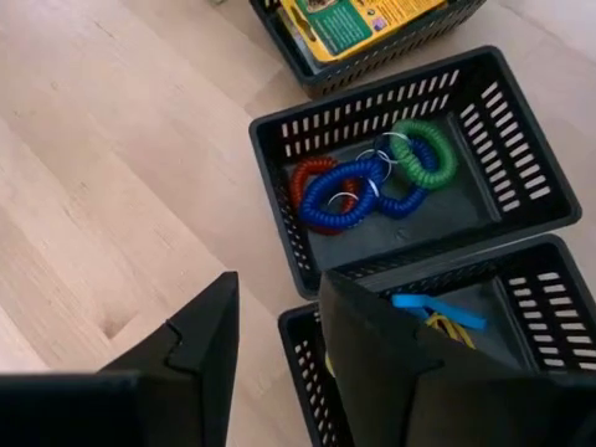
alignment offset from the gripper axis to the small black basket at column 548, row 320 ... right 161 mm / down 78 mm
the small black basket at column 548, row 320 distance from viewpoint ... 228 mm
